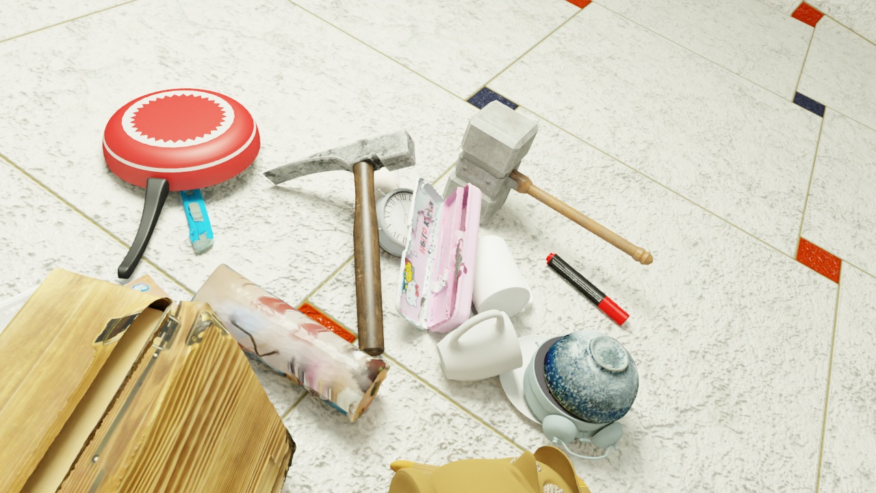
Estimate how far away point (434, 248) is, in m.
0.772
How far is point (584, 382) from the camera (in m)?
0.696
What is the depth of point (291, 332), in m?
0.660
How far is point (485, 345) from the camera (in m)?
0.711
